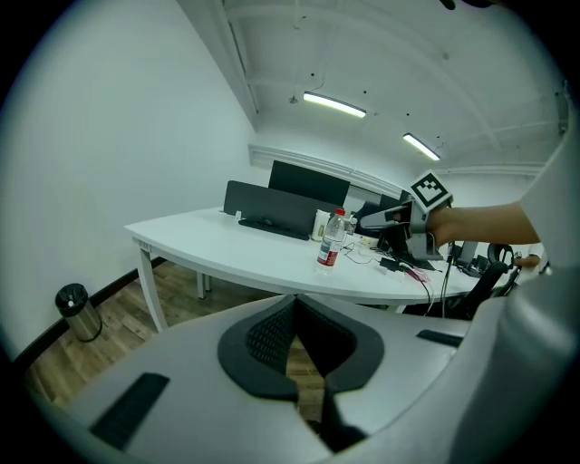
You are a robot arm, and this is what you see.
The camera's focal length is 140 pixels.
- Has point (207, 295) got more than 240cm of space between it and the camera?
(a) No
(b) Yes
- (a) No
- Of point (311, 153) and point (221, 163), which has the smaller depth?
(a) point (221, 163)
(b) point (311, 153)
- (a) point (221, 163)
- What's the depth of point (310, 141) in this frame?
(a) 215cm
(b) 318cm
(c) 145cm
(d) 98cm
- (b) 318cm
